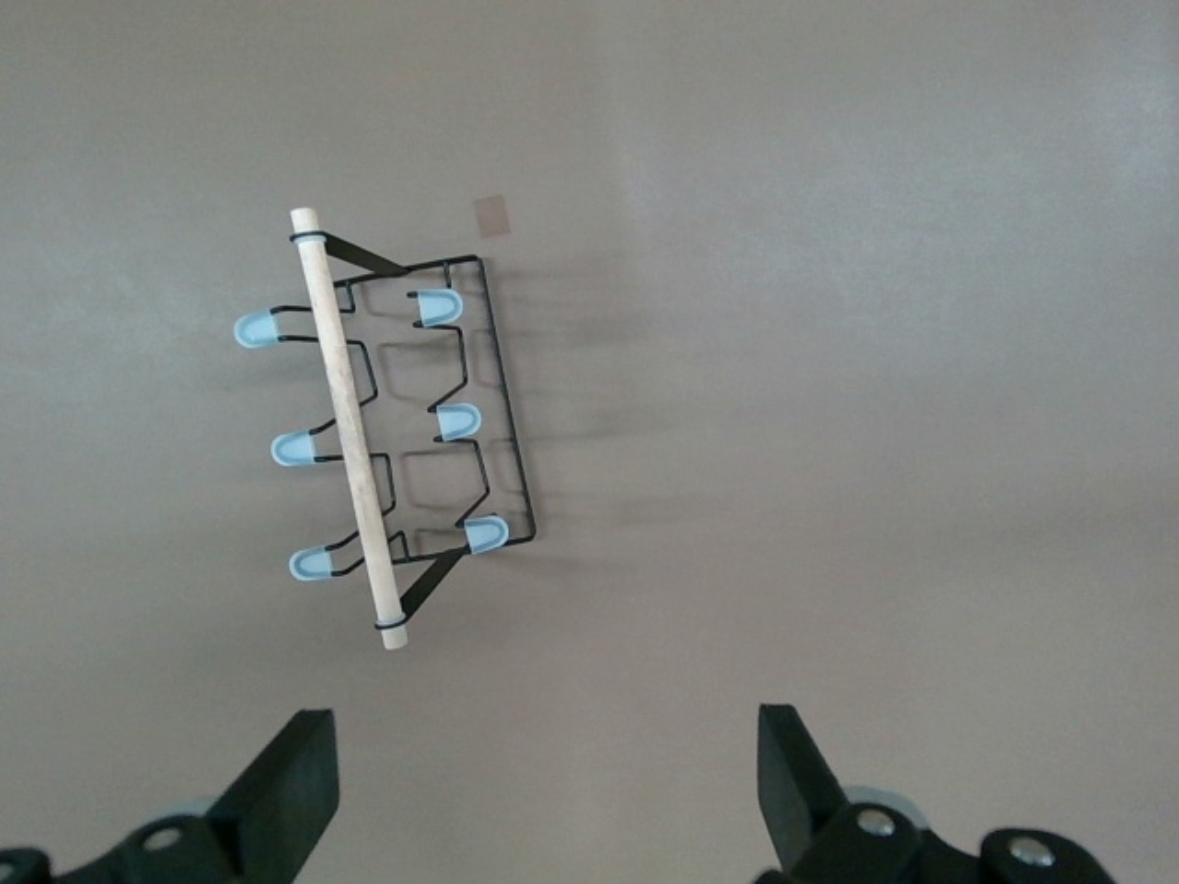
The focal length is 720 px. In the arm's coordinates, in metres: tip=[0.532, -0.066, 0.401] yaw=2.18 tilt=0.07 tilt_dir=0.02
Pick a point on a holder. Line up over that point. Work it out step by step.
Holder: at (350, 435)
Going straight down, the gripper lands at: (602, 453)
Offset right in the image ≈ -0.135 m
Offset up in the image ≈ 0.037 m
Image right, in the arm's axes = (cos(yaw), sin(yaw)) = (cos(2.18), sin(2.18)) = (-0.572, 0.820)
Image up, in the arm's axes = (-sin(yaw), cos(yaw)) = (-0.820, -0.572)
Move = offset right × image right + offset up × image up = -0.135 × (-0.572, 0.820) + 0.037 × (-0.820, -0.572) = (0.047, -0.132) m
Goal = tip + move = (0.532, -0.066) + (0.047, -0.132) = (0.579, -0.198) m
Distance to move = √(0.047² + (-0.132)²) = 0.140 m
Already lined up (within 0.02 m)? 0.140 ≥ 0.02, so no
